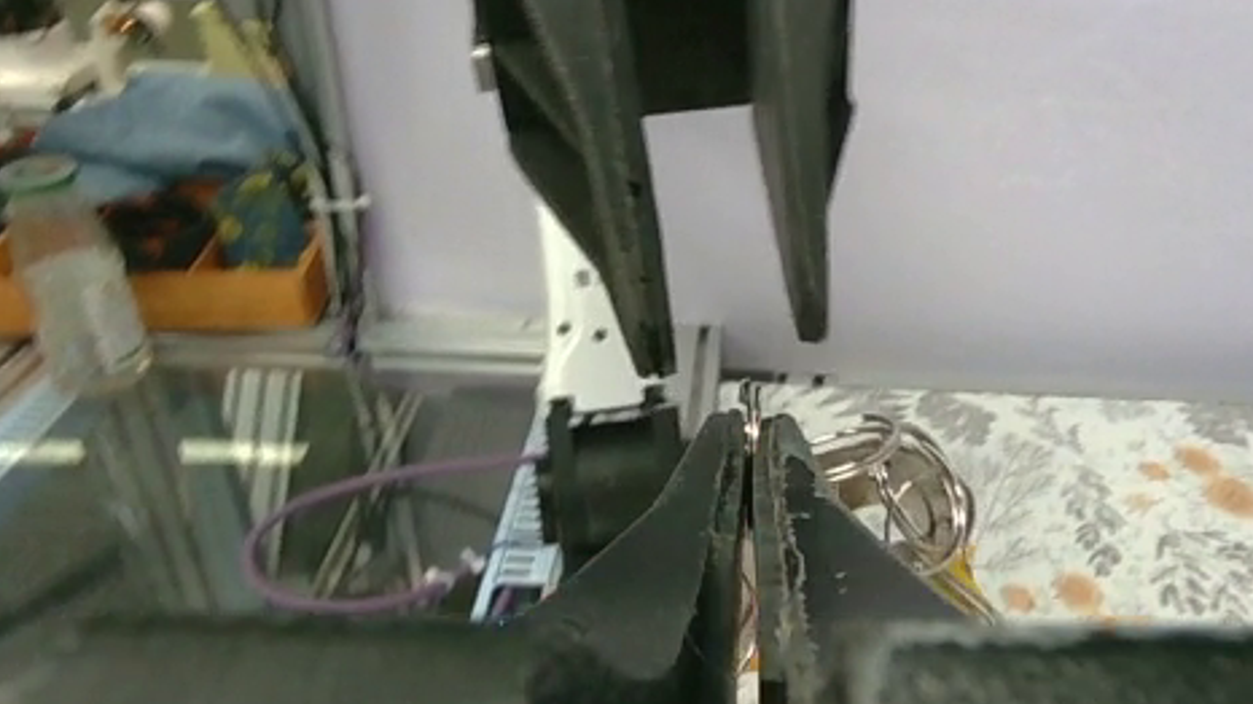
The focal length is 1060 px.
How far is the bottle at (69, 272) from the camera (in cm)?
73.9
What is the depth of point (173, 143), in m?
0.93
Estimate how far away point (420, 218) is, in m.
0.82
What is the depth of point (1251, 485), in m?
0.73
